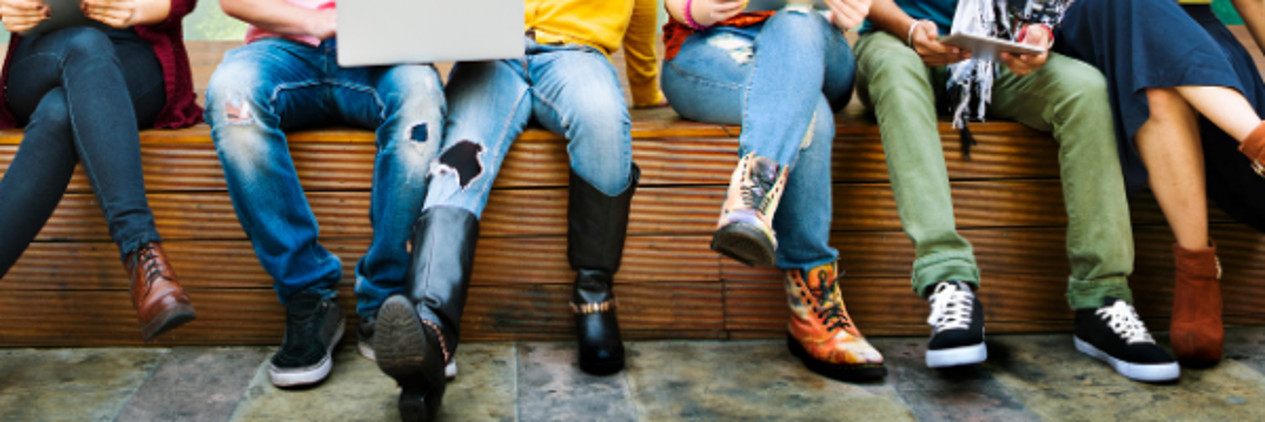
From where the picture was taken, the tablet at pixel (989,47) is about 2.467m away.
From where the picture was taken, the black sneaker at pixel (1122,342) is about 2.516m away.
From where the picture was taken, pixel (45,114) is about 2.401m away.
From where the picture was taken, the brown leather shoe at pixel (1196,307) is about 2.562m away.
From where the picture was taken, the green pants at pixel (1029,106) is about 2.642m away.
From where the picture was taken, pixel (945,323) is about 2.431m away.
